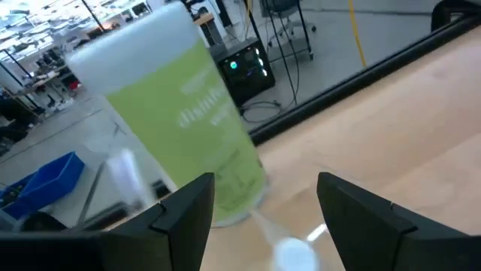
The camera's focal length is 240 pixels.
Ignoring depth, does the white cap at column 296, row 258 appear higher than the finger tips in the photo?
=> no
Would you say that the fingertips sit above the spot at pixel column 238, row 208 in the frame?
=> yes
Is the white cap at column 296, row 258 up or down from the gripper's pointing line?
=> down
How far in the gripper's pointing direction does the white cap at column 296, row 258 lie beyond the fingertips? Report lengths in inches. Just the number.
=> 2.5
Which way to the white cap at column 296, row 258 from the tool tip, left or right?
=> right
